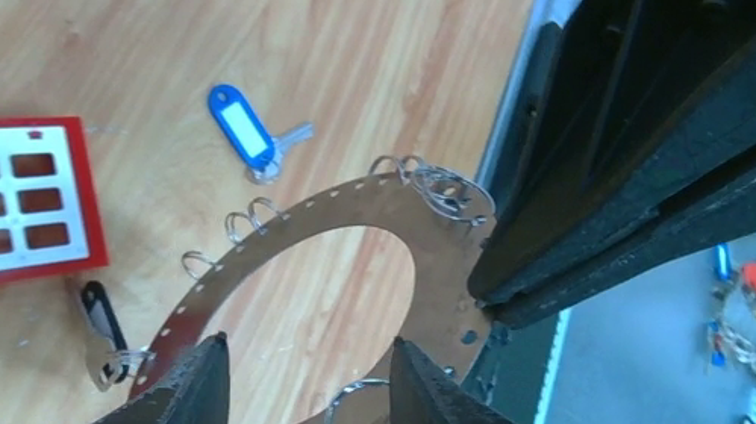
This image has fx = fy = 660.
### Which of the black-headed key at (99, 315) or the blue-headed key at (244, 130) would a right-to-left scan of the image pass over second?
The black-headed key

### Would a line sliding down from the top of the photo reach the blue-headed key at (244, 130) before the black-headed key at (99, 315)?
Yes

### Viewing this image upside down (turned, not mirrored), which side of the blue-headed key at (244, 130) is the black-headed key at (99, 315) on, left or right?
Right

